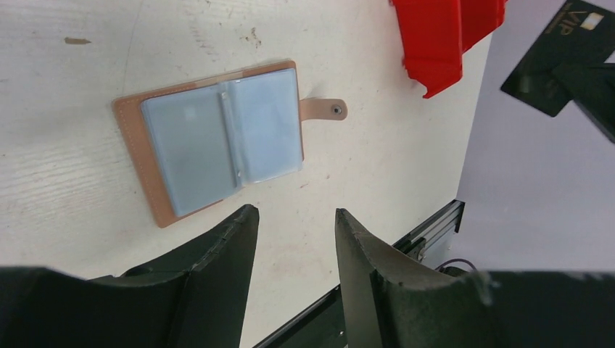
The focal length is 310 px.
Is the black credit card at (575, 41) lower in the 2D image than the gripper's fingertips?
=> no
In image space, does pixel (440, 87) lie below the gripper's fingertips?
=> no
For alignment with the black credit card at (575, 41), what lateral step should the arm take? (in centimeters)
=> 22.8 cm to the right
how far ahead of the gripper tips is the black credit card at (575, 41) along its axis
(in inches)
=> 6.8 in
